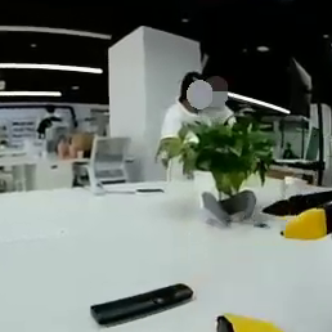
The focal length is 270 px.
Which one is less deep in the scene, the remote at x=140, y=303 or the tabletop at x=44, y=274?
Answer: The nearer one is the remote.
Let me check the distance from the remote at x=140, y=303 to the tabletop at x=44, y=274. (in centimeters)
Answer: ~19 cm
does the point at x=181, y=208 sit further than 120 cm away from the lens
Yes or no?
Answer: no
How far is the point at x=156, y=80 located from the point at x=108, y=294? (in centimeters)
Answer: About 313 cm.
